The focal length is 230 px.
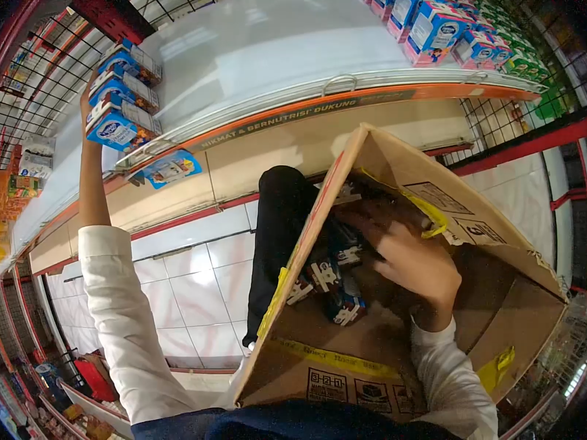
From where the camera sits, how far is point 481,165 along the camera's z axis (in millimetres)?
711

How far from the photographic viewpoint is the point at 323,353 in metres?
0.237

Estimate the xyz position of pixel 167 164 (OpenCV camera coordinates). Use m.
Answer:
(-0.193, -0.086, 0.301)

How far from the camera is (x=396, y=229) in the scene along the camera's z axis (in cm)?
20.6

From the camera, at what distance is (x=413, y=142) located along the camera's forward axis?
60.1cm

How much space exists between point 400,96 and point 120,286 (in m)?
0.465

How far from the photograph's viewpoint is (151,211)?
0.657m

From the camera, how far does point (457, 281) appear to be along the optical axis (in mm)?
188

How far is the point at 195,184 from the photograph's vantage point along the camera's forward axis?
630mm

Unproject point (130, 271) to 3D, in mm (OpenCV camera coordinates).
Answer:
(-227, 72, 249)

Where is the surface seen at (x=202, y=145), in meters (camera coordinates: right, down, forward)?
(-0.129, -0.107, 0.291)

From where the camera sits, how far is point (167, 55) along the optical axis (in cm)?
26.6

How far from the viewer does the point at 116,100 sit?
17.3 cm
